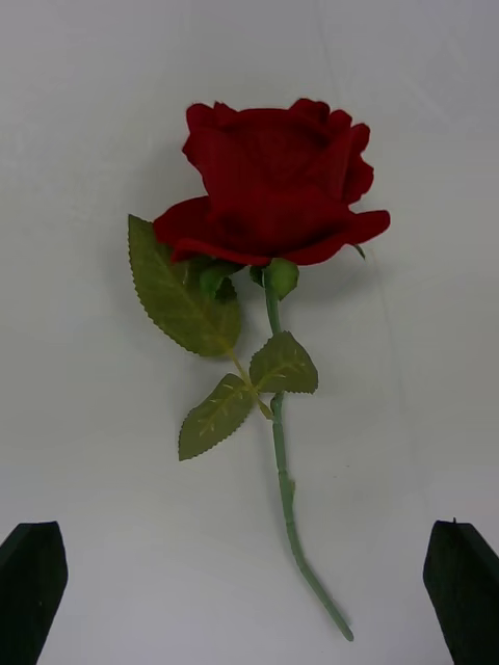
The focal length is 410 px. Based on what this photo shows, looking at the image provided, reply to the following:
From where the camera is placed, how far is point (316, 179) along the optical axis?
0.144 m

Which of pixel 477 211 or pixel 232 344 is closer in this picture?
pixel 232 344

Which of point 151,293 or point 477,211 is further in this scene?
point 477,211

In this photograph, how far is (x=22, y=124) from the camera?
0.609ft

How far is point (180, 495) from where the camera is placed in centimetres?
22.6

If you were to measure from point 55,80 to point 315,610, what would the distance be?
0.326 metres

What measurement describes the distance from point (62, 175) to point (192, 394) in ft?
0.412

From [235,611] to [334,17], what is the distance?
334 mm

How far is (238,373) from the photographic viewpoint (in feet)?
0.723

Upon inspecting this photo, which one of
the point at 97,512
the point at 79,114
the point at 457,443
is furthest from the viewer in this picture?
the point at 457,443

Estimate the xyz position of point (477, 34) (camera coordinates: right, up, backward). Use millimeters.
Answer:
(124, 161, -218)

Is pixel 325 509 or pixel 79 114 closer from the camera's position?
pixel 79 114

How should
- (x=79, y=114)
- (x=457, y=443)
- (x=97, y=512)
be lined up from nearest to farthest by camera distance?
(x=79, y=114) → (x=97, y=512) → (x=457, y=443)

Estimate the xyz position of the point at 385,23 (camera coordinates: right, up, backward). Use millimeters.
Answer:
(71, 160, -208)

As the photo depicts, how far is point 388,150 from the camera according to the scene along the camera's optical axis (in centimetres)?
21.8

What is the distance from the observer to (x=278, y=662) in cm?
25.4

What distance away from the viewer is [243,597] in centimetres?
24.3

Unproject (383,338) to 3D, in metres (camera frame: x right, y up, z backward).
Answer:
(0.078, -0.003, -0.234)

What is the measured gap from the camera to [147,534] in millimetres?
226

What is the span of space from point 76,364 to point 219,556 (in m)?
0.138

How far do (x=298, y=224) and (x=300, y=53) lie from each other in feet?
0.385

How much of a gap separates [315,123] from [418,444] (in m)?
0.194

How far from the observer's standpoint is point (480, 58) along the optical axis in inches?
8.65
